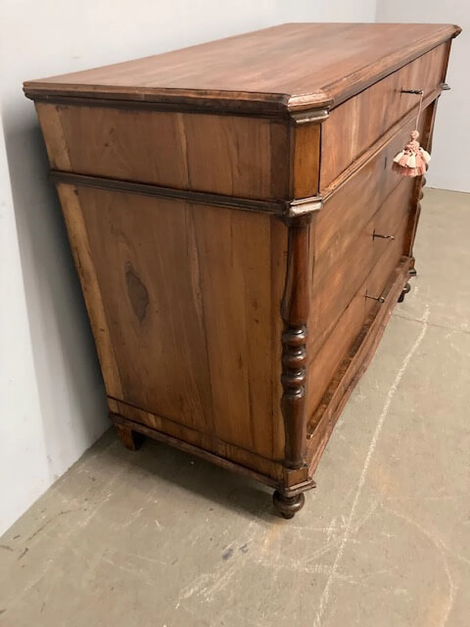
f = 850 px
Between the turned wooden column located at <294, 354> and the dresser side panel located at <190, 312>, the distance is 0.27 metres.
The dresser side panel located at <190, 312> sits 2.02 metres from the camera.
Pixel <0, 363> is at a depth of 2.07 metres.
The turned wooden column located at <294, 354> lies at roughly 1.93 metres from the camera.
